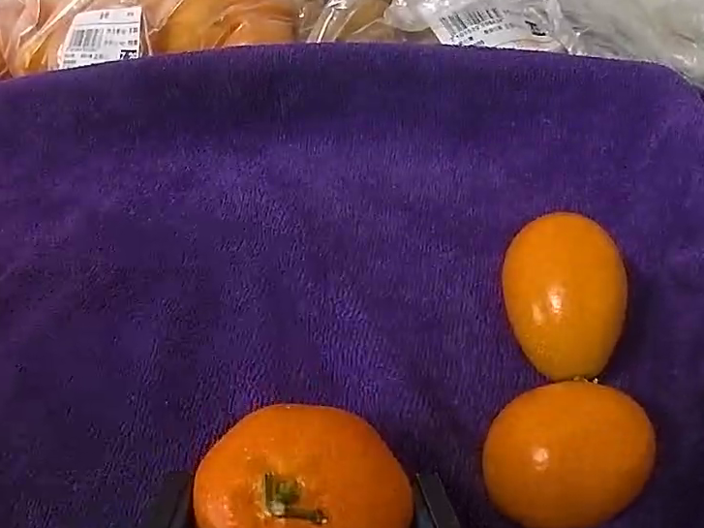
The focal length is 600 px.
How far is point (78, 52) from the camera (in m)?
0.256
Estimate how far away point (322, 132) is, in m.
0.197
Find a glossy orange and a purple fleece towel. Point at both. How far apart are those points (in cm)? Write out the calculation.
Glossy orange: pixel (302, 502), depth ~ 9.6 cm
Purple fleece towel: pixel (179, 244), depth ~ 18.3 cm
Difference across the image ~ 6.8 cm
Depth difference = 18.3 - 9.6 = 8.7 cm
Distance = sqrt(difference across the image**2 + depth difference**2) = sqrt(6.8**2 + 8.7**2) = 11.0 cm
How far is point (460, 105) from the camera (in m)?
0.180
